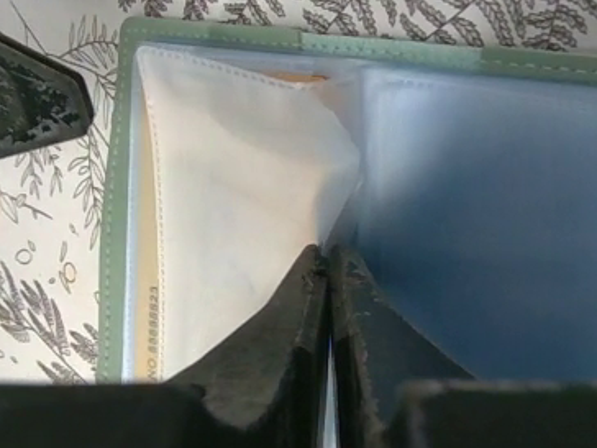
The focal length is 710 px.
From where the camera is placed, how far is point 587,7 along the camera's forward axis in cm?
11.8

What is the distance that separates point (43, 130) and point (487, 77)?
0.09 m

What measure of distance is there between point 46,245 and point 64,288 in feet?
0.05

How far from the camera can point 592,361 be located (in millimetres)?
123

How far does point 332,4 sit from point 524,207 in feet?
0.20

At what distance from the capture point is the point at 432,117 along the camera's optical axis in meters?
0.13

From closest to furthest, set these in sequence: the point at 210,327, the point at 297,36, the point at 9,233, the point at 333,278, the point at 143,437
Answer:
the point at 143,437 < the point at 333,278 < the point at 297,36 < the point at 210,327 < the point at 9,233

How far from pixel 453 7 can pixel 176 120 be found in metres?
0.07

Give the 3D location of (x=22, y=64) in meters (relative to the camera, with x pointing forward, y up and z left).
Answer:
(0.146, 0.033, 0.057)

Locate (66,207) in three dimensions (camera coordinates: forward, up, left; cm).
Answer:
(21.5, 0.5, 6.9)

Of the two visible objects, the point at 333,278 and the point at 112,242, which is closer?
the point at 333,278

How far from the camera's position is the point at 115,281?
0.21 m

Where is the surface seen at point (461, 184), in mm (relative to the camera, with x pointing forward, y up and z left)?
(132, 7, -31)

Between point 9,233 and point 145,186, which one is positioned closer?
point 145,186

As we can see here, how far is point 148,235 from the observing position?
7.59 inches

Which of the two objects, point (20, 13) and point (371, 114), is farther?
point (20, 13)

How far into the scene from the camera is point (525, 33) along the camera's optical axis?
12.5 centimetres

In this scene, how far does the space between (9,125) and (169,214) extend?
0.04 meters

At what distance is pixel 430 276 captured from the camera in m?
0.14

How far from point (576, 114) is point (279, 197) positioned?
65 millimetres

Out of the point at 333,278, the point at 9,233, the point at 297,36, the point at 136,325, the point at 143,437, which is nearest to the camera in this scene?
the point at 143,437

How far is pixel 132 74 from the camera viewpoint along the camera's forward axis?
18.9 centimetres

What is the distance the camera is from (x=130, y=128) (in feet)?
0.63
